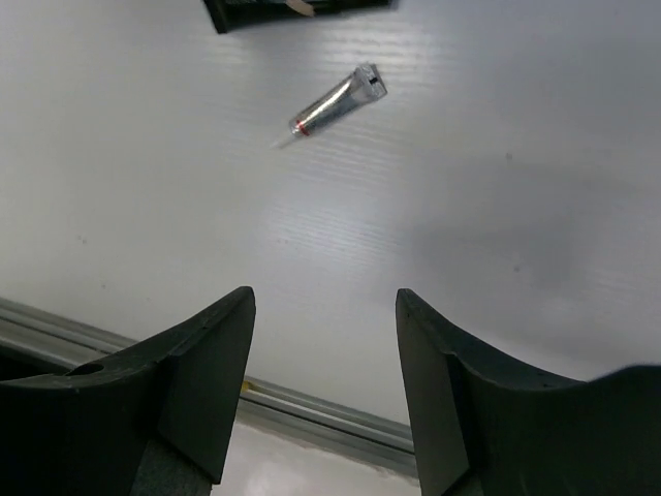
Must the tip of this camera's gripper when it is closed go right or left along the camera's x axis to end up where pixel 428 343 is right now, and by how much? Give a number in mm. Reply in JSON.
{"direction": "right", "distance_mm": 26}

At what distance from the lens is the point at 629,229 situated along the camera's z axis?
20.0 cm

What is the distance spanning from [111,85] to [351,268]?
0.192m

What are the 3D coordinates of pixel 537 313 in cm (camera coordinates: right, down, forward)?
(11.3, 3.9, 23.0)

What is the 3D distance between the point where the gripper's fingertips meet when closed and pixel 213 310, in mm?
44

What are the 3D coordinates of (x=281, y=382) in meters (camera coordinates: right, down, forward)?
(-0.044, 0.105, 0.307)

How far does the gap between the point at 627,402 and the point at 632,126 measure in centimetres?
19.8

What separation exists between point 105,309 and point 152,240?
92 millimetres

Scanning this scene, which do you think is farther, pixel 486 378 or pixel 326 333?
pixel 326 333

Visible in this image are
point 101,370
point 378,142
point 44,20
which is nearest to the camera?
point 101,370

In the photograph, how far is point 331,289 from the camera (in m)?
0.264

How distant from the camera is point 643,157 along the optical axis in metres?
0.187

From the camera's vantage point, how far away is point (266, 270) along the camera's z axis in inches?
10.74

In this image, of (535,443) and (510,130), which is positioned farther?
(510,130)

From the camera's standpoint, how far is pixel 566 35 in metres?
0.179

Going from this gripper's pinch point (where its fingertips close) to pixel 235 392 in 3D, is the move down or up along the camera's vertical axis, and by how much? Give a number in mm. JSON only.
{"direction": "down", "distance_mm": 27}

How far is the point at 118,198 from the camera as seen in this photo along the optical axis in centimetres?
28.7

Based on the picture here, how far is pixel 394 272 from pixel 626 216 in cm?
12.3

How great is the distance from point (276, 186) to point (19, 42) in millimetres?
197

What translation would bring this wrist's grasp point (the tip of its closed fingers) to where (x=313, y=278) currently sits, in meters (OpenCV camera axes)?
(-0.011, 0.003, 0.115)

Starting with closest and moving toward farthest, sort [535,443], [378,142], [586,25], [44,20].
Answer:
[535,443]
[586,25]
[378,142]
[44,20]

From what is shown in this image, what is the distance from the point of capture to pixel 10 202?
0.320 meters

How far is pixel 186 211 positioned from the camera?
0.899 ft

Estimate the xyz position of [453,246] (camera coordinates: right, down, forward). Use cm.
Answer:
(6.5, 0.1, 23.0)

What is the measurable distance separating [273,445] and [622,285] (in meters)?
0.278

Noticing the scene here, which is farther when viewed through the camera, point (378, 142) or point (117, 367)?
point (378, 142)

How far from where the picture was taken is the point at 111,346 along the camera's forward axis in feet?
1.131
